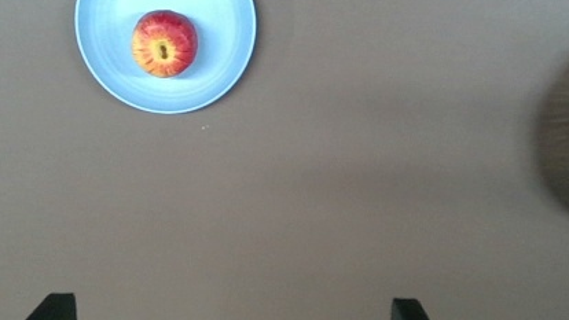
Prompt: If a hook dragged the apple horizontally until it lined up with the picture's centre, would it move left or right?
Response: Right

Prompt: To get the apple out of the picture by the longest sideways route, do I slide it right or left?
Response: Right

